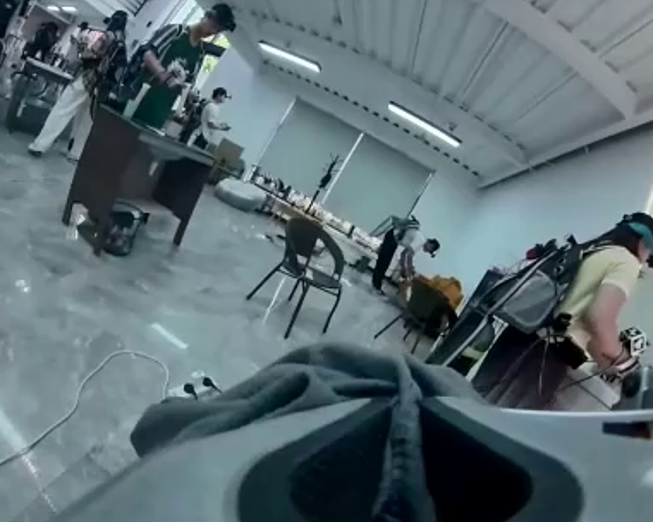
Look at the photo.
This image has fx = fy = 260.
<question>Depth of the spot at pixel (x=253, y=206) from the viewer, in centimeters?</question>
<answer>Around 478.1 cm.</answer>
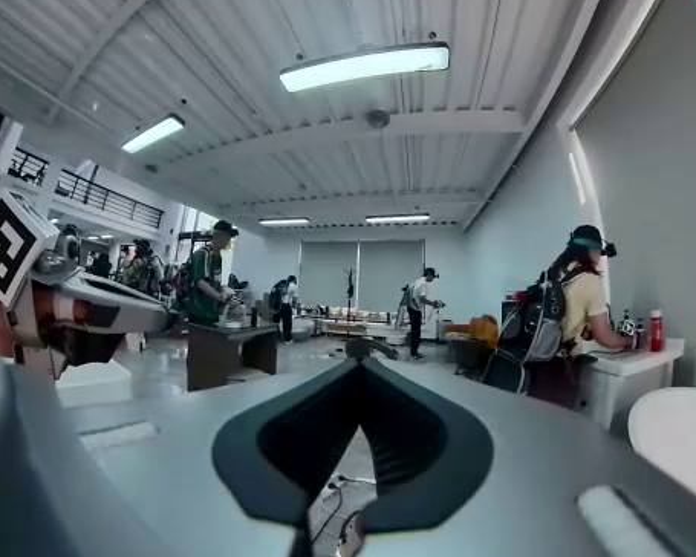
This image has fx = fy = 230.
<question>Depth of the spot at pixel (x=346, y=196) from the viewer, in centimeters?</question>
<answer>Around 408.7 cm.</answer>
